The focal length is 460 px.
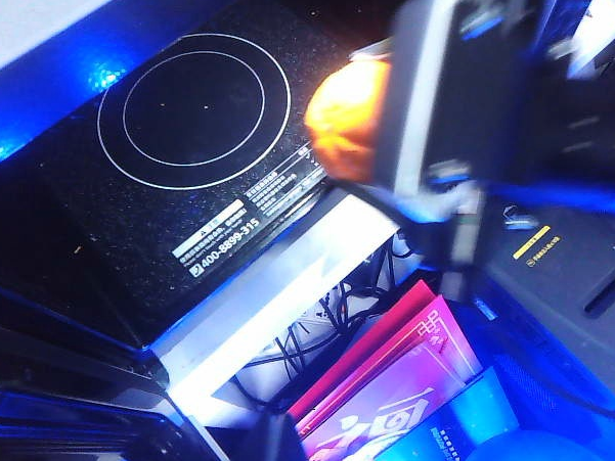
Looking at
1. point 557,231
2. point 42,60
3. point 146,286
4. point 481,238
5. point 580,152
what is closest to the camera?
point 42,60

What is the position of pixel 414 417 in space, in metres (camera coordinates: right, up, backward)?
(0.159, -0.278, -0.684)

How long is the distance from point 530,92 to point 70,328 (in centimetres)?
24.0

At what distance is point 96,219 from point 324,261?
0.572 ft

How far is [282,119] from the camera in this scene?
37.5cm

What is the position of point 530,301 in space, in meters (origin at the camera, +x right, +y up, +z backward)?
(0.283, -0.090, -0.581)

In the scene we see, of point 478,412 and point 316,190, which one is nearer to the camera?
point 316,190

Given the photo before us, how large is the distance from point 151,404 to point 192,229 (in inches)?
4.84

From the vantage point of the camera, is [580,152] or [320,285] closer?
[580,152]

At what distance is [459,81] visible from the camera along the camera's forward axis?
0.465ft

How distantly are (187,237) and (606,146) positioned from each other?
0.263m

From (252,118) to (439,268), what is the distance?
221mm

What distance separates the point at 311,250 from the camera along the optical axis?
364 millimetres

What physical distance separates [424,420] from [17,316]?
0.636 m

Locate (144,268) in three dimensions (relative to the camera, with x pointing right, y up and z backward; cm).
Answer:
(-11.5, -2.7, -33.3)

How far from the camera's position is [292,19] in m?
0.416

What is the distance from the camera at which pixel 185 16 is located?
158 millimetres

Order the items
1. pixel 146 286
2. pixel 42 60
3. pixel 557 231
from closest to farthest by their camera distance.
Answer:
pixel 42 60, pixel 146 286, pixel 557 231

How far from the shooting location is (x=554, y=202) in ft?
0.648

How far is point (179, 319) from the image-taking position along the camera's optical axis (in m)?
0.319

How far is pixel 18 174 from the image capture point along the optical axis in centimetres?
37.3

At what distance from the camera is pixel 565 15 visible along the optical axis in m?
0.339

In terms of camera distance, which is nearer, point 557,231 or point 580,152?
point 580,152
